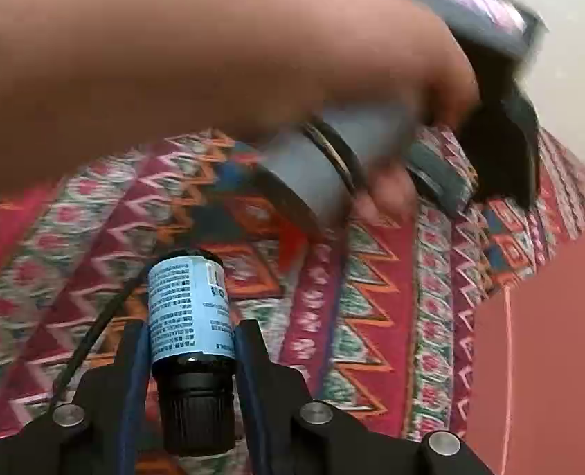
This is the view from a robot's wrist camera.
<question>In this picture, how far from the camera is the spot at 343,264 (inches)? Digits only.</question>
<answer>10.1</answer>
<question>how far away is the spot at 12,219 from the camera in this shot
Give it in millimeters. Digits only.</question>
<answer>192</answer>
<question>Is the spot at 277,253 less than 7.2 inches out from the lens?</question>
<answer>no</answer>
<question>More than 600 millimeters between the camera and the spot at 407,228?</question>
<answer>no</answer>
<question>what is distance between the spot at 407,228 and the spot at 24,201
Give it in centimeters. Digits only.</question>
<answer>24.9</answer>
